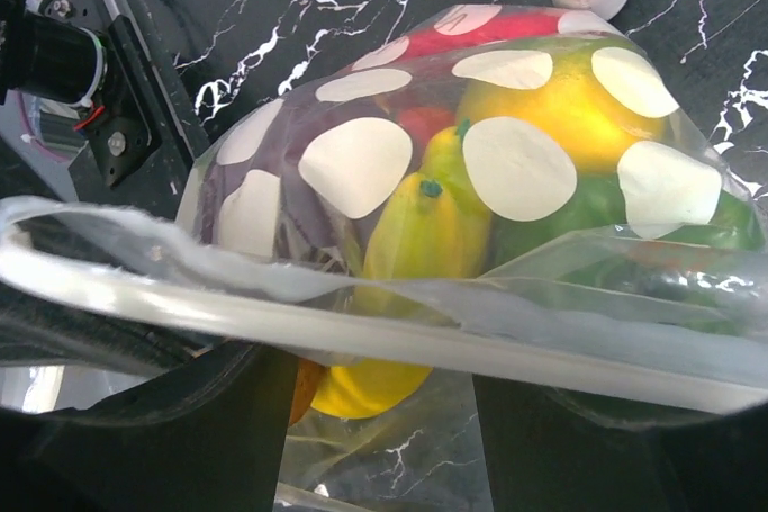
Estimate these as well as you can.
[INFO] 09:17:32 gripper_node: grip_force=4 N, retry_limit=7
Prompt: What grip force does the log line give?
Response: 4 N

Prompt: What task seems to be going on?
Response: Handling a bag of toy produce

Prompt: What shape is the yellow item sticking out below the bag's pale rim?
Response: It has a smooth, rounded, curved shape.

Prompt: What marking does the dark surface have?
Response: It has white, marble-like veins running across it.

Prompt: Align with the fake food near (542, 113): left or right?
Response: right

